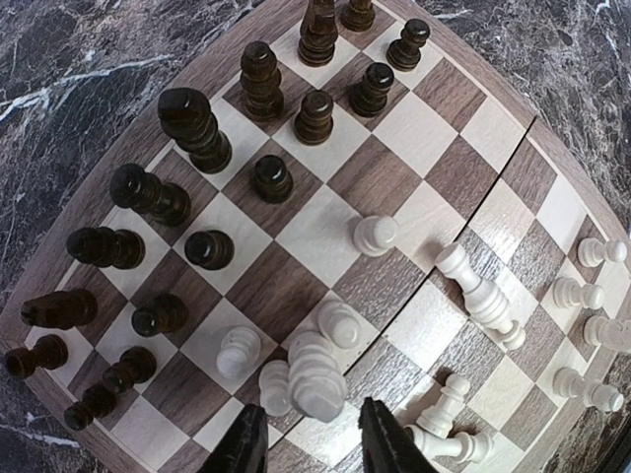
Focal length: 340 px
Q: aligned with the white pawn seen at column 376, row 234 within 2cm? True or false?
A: false
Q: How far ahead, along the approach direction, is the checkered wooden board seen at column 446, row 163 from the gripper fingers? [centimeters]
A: 8cm ahead.
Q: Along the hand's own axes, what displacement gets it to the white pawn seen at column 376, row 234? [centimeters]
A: Go 2cm to the right, 4cm up and 4cm forward.
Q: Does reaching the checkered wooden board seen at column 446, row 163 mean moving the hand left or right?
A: Looks like right.
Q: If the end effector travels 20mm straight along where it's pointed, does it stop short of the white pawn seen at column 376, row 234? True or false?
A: true
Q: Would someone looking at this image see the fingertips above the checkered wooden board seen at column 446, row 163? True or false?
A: False.
